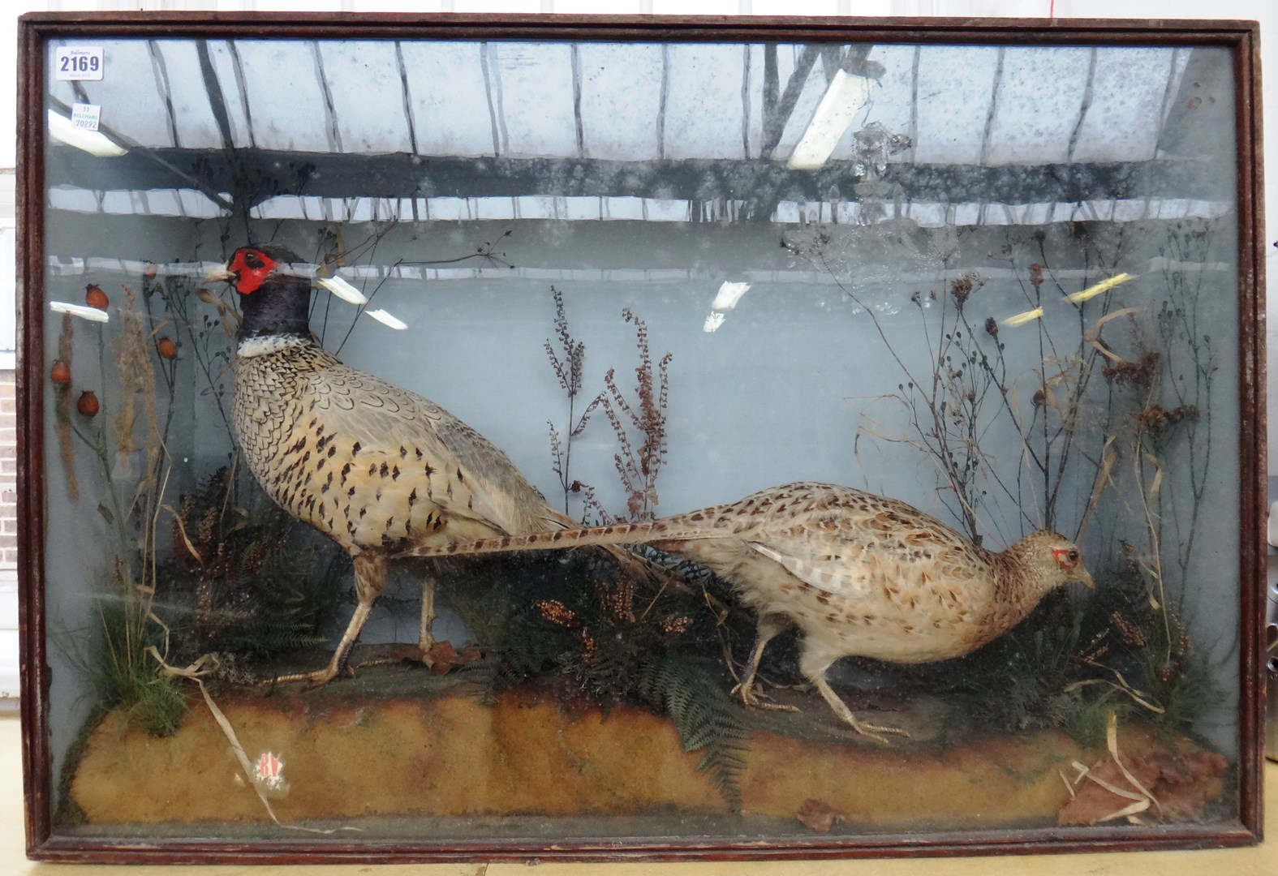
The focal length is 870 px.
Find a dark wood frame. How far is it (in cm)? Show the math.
Position in the image: (653, 31)
Edge pixels: (18, 442), (1262, 397)
Size in pixels = sqrt((1262 - 18)^2 + (442 - 397)^2) = 1245 px
Physical size ≈ 92.0 cm
Distance = focal length * physical size / size in pixels = 870 * 92.0 / 1245 = 64.3 cm
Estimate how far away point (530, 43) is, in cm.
65.4
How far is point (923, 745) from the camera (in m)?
0.66
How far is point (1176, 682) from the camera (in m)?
0.67
